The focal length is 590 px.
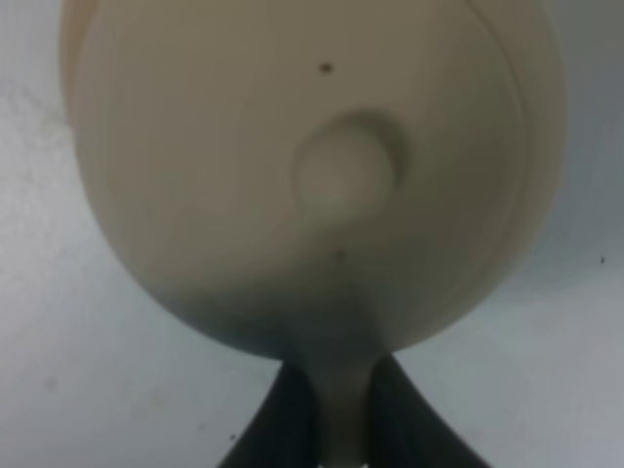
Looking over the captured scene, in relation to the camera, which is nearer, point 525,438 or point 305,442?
point 305,442

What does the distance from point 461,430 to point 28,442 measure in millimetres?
130

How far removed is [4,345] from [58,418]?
0.027 m

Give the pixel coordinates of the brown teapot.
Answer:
[322,175]

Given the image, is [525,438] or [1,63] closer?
[1,63]

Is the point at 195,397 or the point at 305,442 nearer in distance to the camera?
the point at 305,442

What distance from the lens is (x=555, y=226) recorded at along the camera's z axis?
167mm

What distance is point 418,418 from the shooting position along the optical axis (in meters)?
0.091

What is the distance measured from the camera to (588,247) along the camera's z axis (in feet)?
0.559

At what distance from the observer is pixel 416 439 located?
85mm

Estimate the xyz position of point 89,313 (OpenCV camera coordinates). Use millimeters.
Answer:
(-61, 21, 162)

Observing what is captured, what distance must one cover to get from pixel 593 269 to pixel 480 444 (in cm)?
6.5

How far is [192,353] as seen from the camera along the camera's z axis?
0.554 ft

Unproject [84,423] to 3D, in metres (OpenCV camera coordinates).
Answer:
(-0.067, 0.055, 0.174)

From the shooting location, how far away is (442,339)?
178mm

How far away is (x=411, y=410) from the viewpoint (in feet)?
0.305

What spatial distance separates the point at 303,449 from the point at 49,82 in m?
0.103

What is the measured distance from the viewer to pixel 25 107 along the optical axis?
14.1 centimetres
